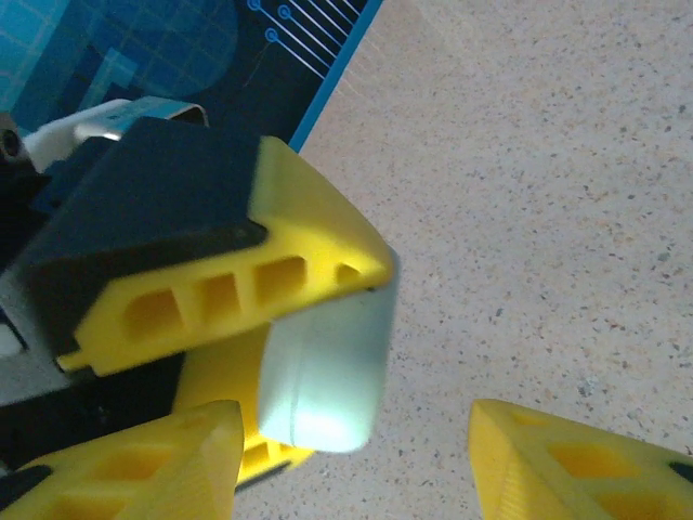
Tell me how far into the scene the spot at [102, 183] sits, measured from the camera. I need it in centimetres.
Around 7.6 cm.

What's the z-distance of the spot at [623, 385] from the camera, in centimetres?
18.9 cm or so.

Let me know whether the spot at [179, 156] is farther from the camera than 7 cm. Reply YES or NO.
YES.

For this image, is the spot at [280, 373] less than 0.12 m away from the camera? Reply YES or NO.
YES.

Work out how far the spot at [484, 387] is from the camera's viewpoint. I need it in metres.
Estimated at 0.238 m.

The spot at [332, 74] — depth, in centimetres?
The depth is 61.6 cm.

